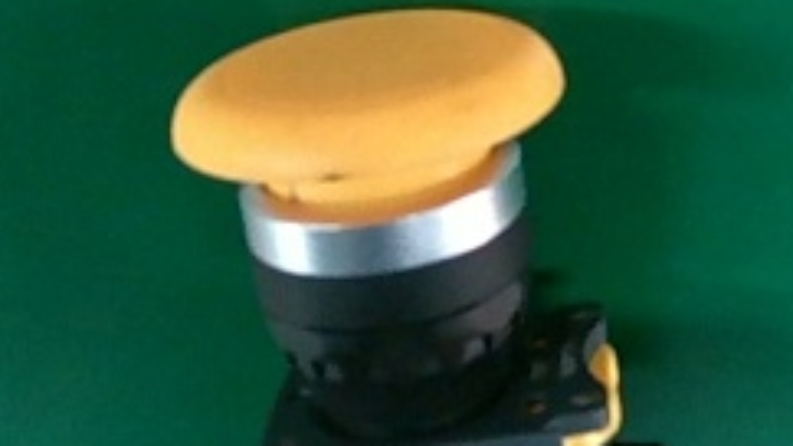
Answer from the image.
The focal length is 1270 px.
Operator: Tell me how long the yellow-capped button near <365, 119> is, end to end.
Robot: 3.9 cm.
